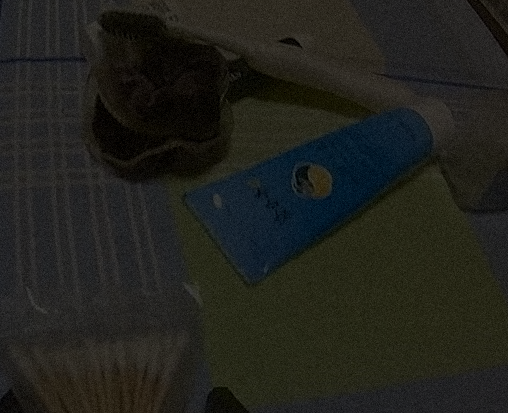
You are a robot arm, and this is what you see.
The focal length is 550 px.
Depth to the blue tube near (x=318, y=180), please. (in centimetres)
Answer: I'd say 22.6cm.
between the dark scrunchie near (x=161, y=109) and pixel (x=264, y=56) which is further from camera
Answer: pixel (x=264, y=56)
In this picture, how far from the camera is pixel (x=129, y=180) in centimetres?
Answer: 21.4cm, roughly.
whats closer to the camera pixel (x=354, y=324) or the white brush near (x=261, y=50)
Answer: Pixel (x=354, y=324) is nearer the lens.
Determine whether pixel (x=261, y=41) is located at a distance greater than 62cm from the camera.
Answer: no
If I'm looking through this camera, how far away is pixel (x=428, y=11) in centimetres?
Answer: Its depth is about 37.2cm.
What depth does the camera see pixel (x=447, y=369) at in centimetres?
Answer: Around 20.4cm.
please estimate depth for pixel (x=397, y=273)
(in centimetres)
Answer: The depth is 22.4cm.
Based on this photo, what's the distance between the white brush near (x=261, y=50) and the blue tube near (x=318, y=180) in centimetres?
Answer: Roughly 6.8cm in a straight line.
